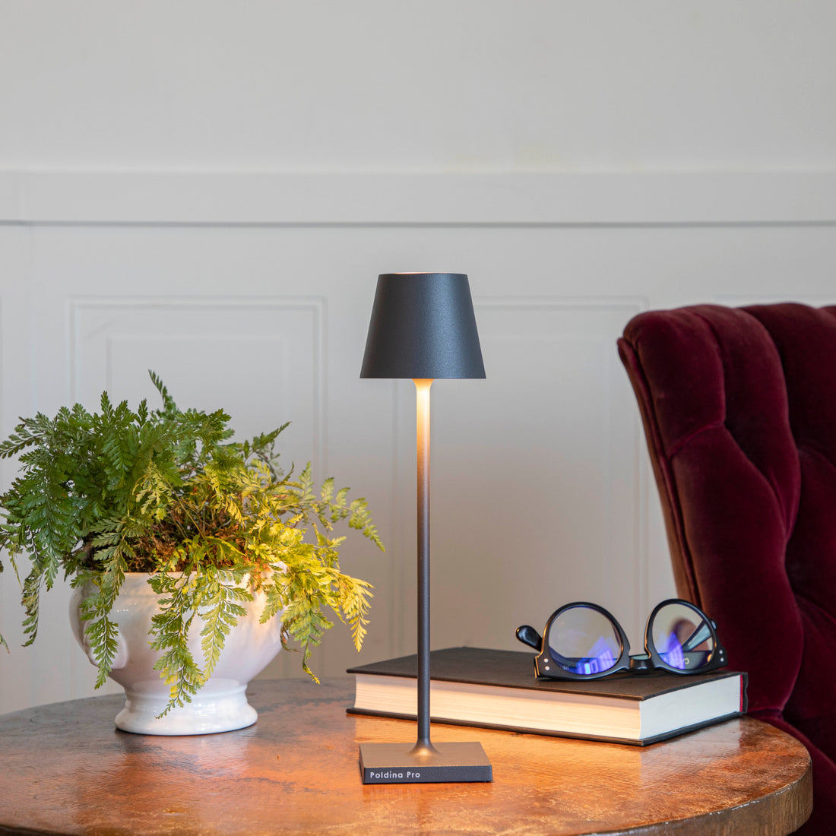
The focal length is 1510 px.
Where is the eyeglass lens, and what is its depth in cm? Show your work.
Position in the image: (583, 641)
Edges: (546, 634), (620, 649)
Size in pixels = √((620 - 546)² + (649 - 634)²) = 76 px
True size ≈ 6.2 cm
Depth = focal length · true size / size in pixels = 1510 · 6.2 / 76 = 123.2 cm
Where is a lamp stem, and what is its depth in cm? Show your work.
Position in the image: (423, 562)
Edges: (423, 378), (425, 752)
Size in pixels = √((425 - 423)² + (752 - 378)²) = 374 px
True size ≈ 28.0 cm
Depth = focal length · true size / size in pixels = 1510 · 28.0 / 374 = 113.0 cm
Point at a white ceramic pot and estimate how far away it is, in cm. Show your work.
Position in the image: (148, 682)
Edges: (73, 632), (245, 684)
Size in pixels = √((245 - 73)² + (684 - 632)²) = 180 px
True size ≈ 14.4 cm
Depth = focal length · true size / size in pixels = 1510 · 14.4 / 180 = 120.8 cm
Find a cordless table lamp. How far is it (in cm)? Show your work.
Position in the image: (422, 356)
Edges: (422, 273), (422, 778)
Size in pixels = 778 - 273 = 505 px
True size ≈ 37.0 cm
Depth = focal length · true size / size in pixels = 1510 · 37.0 / 505 = 110.6 cm
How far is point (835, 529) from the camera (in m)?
1.45
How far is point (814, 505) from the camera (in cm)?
145.4
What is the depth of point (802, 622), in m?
1.40
